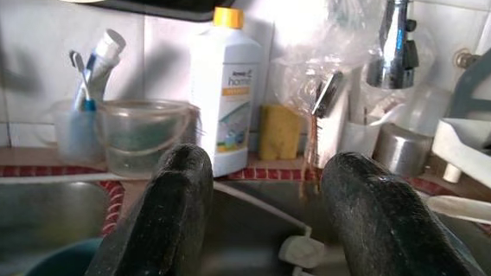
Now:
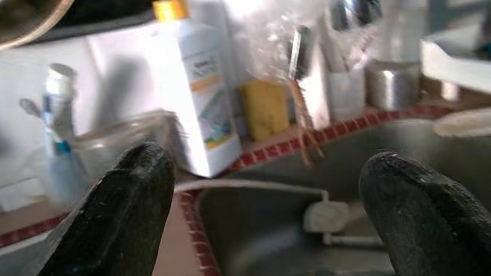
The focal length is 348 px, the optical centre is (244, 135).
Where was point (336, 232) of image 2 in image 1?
[307, 268]
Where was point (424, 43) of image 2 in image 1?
[441, 123]
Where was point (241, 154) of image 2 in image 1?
[245, 167]
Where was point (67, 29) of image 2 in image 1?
[131, 4]
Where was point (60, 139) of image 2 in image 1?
[89, 97]
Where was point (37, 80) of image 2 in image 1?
[87, 38]
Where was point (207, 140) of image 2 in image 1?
[219, 143]
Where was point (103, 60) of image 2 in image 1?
[150, 40]
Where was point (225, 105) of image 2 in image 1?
[246, 117]
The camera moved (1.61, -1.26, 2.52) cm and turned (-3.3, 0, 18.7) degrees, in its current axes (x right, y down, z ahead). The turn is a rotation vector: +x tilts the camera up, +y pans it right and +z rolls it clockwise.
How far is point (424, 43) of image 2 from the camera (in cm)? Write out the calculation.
In image 1: (441, 123)
Lens distortion: small
With the camera's turn undone = (441, 123) rotated by (3.3, 0, -18.7) degrees = (425, 40)
Shift in y = 40 − 43 = -3 px, too small to triangulate
Estimated depth ≈ 54.7 cm
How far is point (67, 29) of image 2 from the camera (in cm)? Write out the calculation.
In image 1: (131, 4)
Lens distortion: small
With the camera's turn undone = (131, 4) rotated by (3.3, 0, -18.7) degrees = (89, 25)
Shift in x = 89 − 67 = 22 px
Pixels from centre = 89 − 244 = -155 px
Depth = (focal length × move right − pixels from centre × move ahead) ÷ shift = (348 × 1.61 − (-155) × 2.52) ÷ 22 = (560.28 − (-390.6)) ÷ 22 = 950.88 ÷ 22 = 43.2 cm
